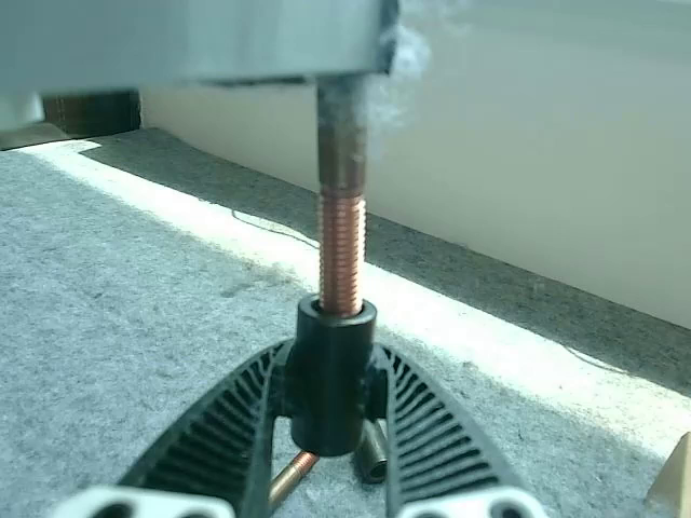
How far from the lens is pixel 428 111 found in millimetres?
483

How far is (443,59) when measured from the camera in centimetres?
45.8

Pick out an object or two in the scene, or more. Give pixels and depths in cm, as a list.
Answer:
- loose sleeve (373, 464): 24.6 cm
- black sleeve (329, 372): 10.8 cm
- loose bolt (289, 475): 24.2 cm

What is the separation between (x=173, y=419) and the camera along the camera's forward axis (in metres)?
0.273

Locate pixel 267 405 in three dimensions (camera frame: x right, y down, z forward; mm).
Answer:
(-18, 30, 99)

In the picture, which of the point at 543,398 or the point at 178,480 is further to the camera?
the point at 543,398

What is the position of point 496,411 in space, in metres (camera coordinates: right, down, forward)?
(0.087, 0.096, 0.308)

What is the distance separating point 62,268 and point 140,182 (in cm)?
19.4

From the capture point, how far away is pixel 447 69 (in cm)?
45.8

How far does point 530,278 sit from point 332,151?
41.1cm

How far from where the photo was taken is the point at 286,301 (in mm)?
385

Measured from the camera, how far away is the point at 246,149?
2.094 feet

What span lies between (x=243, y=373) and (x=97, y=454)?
193 millimetres

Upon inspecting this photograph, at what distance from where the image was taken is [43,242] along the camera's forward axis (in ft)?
1.381

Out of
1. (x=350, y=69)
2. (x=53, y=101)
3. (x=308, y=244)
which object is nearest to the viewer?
(x=350, y=69)

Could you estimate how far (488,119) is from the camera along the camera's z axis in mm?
453

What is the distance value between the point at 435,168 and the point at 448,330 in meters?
0.192

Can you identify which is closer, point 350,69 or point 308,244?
point 350,69
